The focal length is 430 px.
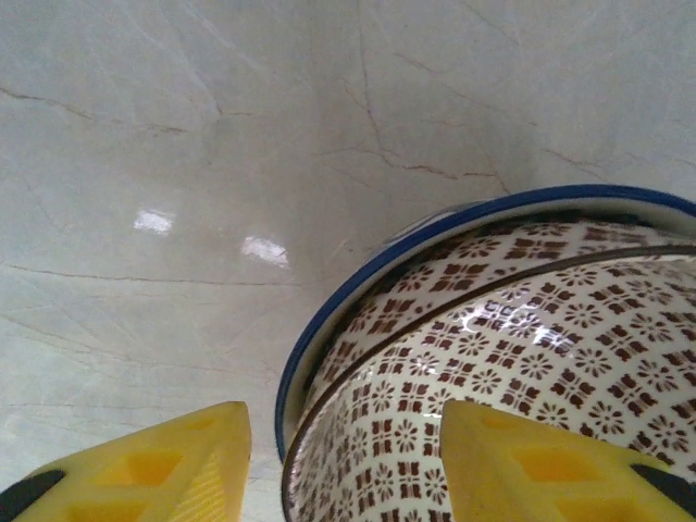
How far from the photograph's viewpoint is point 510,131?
122mm

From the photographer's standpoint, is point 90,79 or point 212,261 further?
point 212,261

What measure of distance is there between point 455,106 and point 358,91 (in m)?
0.027

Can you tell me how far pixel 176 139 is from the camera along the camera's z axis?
11.3 cm

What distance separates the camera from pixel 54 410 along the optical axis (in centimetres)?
15.9

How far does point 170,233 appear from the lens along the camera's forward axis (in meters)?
0.127

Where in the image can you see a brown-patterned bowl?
(522, 359)

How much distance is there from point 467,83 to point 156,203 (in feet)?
0.303

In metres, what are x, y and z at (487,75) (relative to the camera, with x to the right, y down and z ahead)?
(0.039, -0.050, 0.113)

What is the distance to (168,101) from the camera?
10.8cm

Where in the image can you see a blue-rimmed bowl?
(327, 326)

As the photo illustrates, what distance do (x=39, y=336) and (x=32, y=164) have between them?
61 millimetres

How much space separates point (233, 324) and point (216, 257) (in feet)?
0.089

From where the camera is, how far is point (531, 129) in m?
0.122

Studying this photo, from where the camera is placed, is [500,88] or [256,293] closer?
[500,88]

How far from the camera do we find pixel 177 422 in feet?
0.258

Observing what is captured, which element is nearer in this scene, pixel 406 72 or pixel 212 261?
pixel 406 72

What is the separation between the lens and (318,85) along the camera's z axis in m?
0.110

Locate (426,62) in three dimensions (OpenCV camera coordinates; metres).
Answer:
(0.022, -0.052, 0.110)
